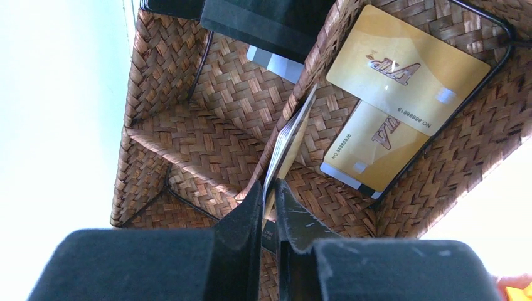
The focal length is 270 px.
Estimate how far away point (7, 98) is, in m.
0.318
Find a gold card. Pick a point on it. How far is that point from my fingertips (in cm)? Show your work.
Where the fingertips would meet: at (270, 185), depth ≈ 14.9 cm
Gold card: at (398, 68), depth ≈ 18.0 cm
Forward = object depth - fingertip depth = 18.0 - 14.9 = 3.1 cm
Right of the fingertips ≈ 8.5 cm
Down from the fingertips ≈ -7.4 cm
Distance = √(forward² + right² + down²) = √(3.1² + 8.5² + (-7.4)²) = 11.7 cm
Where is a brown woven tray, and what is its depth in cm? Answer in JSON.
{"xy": [207, 137], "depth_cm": 21.1}
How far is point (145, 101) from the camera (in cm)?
18.5
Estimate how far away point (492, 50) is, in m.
0.162
